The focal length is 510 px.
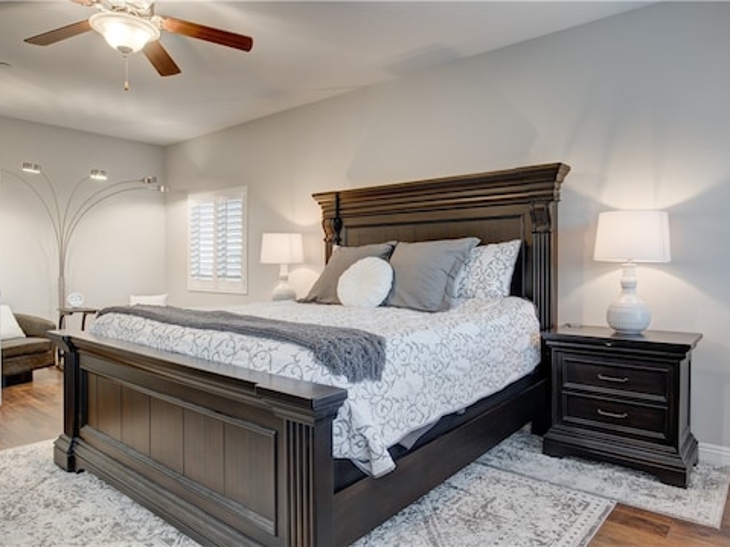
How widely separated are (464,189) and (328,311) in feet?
4.69

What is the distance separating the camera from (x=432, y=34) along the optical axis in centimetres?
356

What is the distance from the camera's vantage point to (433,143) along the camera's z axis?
4.23 metres

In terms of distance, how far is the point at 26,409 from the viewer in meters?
4.06

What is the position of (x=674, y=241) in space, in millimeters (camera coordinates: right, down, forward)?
(1885, -195, 3104)

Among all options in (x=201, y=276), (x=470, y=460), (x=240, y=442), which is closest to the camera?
(x=240, y=442)

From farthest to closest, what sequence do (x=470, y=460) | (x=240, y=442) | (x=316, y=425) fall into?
(x=470, y=460) > (x=240, y=442) > (x=316, y=425)

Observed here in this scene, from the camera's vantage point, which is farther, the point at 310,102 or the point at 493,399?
the point at 310,102

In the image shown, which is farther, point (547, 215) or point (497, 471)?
point (547, 215)

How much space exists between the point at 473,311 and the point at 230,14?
2.41 metres

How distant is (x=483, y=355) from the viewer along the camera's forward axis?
2642mm

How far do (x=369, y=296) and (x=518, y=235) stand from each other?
3.74 feet

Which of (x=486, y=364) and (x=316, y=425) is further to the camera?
(x=486, y=364)

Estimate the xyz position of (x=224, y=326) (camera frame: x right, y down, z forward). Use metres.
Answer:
(-0.61, 0.23, 2.24)

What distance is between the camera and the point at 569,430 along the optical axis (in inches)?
118

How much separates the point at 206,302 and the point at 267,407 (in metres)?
4.82

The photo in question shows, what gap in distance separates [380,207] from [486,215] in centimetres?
96

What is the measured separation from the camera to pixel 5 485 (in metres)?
2.67

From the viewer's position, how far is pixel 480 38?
3.63 m

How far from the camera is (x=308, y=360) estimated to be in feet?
6.09

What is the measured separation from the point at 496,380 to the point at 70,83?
4347mm

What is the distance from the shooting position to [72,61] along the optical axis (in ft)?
13.3

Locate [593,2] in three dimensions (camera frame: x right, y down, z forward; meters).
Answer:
(1.41, -1.67, 3.15)
